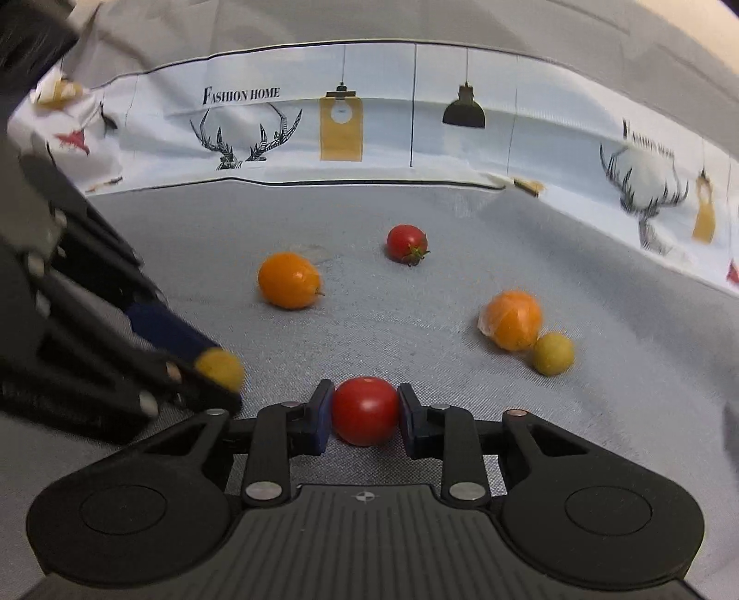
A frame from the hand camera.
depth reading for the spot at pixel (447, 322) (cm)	21.2
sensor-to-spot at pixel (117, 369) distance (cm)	8.2
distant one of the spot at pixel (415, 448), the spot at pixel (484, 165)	spot at pixel (484, 165)
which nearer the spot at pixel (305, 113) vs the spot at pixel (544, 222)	spot at pixel (544, 222)
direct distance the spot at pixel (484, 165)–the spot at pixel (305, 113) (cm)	25.7
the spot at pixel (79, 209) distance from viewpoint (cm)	11.2
